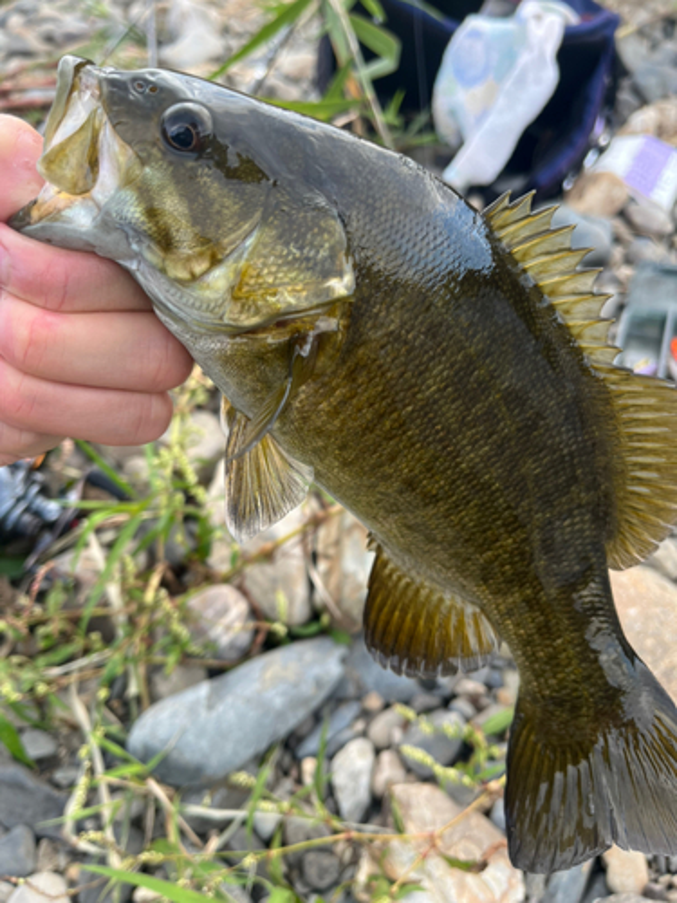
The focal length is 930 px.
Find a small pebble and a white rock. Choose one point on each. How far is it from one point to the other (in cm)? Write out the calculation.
Small pebble: at (352, 779), depth ~ 43.2 cm
White rock: at (280, 575), depth ~ 48.9 cm
Difference in the image plane ~ 9.5 cm
Depth difference = 48.9 - 43.2 = 5.7 cm
Distance = sqrt(difference in the image plane**2 + depth difference**2) = sqrt(9.5**2 + 5.7**2) = 11.1 cm
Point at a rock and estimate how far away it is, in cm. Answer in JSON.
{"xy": [237, 712], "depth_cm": 43.7}
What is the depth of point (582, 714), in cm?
33.3
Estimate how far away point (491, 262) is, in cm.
29.5
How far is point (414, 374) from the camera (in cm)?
29.2
